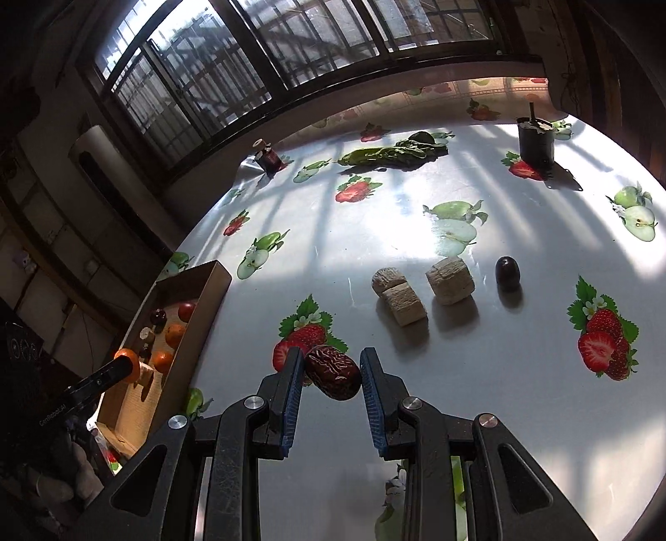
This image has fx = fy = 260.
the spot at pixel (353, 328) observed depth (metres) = 0.217
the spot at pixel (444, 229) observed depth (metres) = 0.241
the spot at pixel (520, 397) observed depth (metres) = 0.121
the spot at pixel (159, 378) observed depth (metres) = 0.285
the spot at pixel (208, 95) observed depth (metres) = 1.159
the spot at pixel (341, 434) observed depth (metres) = 0.162
